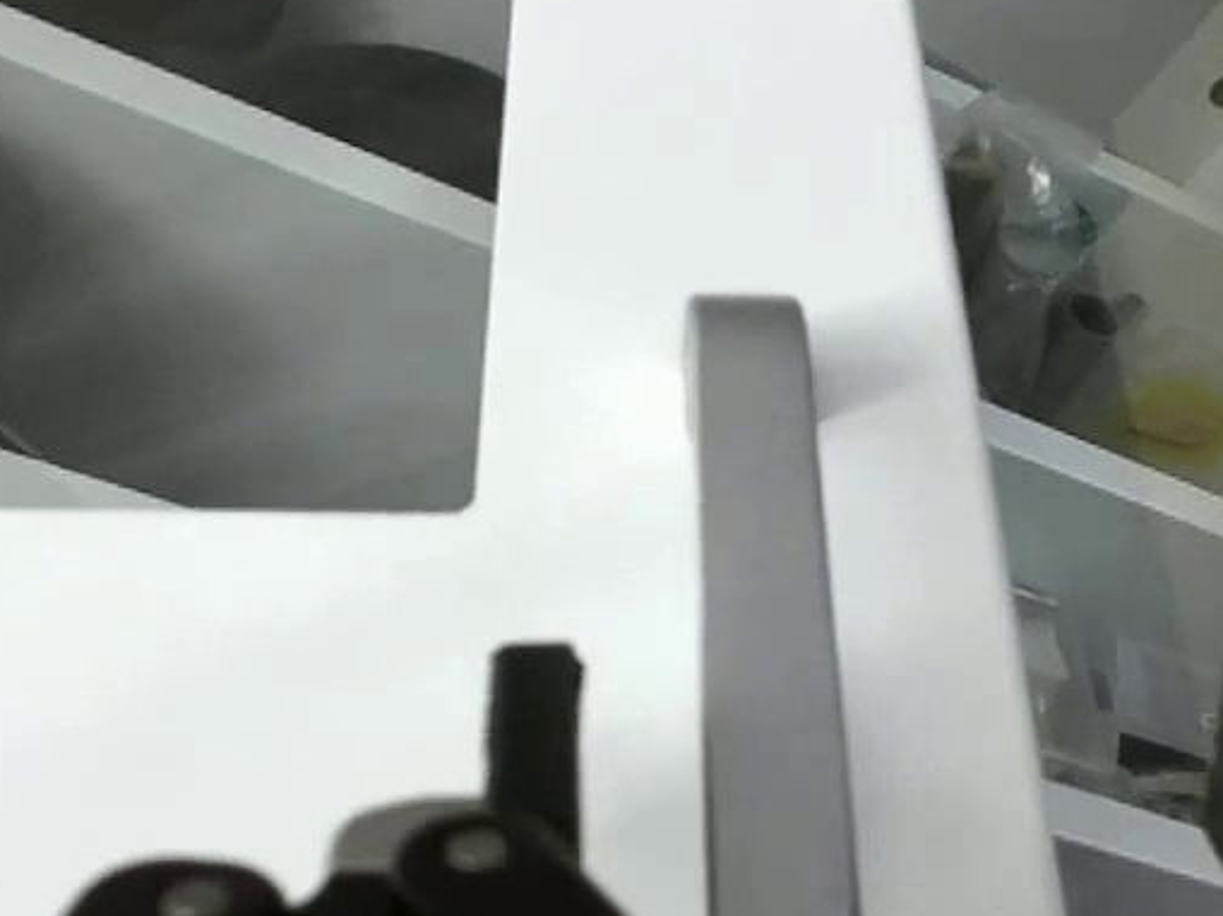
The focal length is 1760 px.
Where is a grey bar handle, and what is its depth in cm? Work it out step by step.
Position in the image: (777, 708)
Edge pixels: (703, 692), (837, 684)
Size in pixels = sqrt((837 - 703)**2 + (692 - 684)**2) = 134 px
Real size ~ 1.3 cm
Distance from the camera = focal length * real size / size in pixels = 1760 * 1.3 / 134 = 17.1 cm
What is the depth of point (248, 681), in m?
0.193
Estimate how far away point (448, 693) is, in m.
0.192
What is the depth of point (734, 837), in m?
0.159
